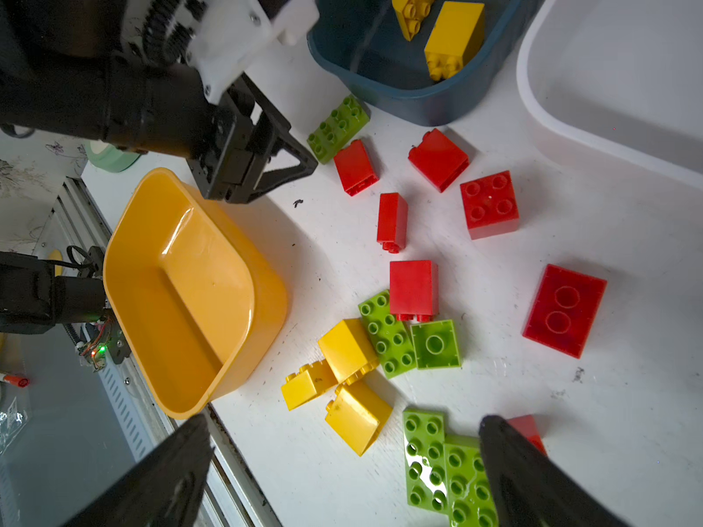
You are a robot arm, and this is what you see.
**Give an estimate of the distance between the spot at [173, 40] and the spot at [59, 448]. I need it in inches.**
Somewhere around 25.0 inches.

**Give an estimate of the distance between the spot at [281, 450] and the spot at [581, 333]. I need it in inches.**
Somewhere around 10.7 inches.

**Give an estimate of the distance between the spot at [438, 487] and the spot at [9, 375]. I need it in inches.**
Somewhere around 32.3 inches.

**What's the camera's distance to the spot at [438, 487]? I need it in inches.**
About 8.8 inches.

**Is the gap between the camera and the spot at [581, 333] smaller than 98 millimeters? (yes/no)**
no

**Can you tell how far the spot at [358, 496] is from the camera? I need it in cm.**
25.6 centimeters.

